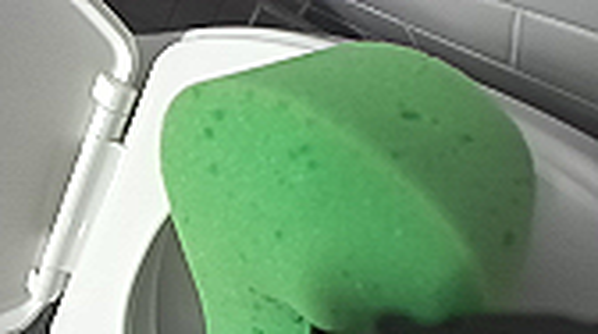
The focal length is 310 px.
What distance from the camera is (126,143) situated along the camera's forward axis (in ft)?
0.769

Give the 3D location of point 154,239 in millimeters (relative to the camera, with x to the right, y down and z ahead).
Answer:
(-101, 52, 232)

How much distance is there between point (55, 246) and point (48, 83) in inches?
5.14

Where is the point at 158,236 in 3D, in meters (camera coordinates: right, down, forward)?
(-0.099, 0.050, 0.233)

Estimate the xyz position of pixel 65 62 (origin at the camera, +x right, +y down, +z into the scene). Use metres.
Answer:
(-0.155, -0.075, 0.213)

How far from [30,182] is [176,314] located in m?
0.179

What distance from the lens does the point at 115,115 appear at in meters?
0.229

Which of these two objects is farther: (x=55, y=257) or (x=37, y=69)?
(x=55, y=257)

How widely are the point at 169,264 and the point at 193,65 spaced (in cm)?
20.3

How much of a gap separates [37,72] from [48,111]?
0.028 metres

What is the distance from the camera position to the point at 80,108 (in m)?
0.230

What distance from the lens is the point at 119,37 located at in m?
0.214

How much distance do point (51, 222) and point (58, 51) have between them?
0.457ft

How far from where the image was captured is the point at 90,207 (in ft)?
0.799

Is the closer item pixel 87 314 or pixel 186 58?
pixel 186 58

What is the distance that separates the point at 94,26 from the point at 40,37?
3.2 centimetres

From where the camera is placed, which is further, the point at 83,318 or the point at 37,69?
the point at 83,318

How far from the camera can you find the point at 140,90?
0.235 m

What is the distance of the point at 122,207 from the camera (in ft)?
0.771

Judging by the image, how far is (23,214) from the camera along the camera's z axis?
0.803 feet

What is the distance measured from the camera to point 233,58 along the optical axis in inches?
7.26
